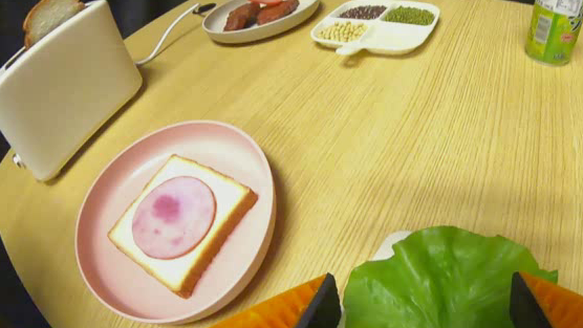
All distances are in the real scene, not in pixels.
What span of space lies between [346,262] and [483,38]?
1.191ft

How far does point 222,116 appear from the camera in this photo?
0.385 meters

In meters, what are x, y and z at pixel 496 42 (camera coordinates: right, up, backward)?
(0.249, 0.181, -0.353)

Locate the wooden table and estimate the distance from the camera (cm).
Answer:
(534, 170), 22.5 cm

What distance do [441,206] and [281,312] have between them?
0.165 meters

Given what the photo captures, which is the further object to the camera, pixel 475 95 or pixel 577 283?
pixel 475 95

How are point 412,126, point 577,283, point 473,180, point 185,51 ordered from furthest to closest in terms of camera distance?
1. point 185,51
2. point 412,126
3. point 473,180
4. point 577,283

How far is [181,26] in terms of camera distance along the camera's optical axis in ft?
2.110

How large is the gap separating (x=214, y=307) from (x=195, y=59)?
430mm

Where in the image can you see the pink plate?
(109, 275)

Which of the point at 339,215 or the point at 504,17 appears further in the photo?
the point at 504,17

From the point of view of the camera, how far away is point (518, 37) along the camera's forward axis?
0.349 meters

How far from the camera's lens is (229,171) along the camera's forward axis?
1.000ft

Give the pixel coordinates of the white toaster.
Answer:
(60,86)

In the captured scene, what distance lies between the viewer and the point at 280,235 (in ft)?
0.850

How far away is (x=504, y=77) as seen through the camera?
30.5 cm

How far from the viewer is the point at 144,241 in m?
0.255

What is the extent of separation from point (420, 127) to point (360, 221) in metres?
0.119

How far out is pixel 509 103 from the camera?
278mm

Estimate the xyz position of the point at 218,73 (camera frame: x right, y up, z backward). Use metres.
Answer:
(-0.108, 0.135, -0.456)
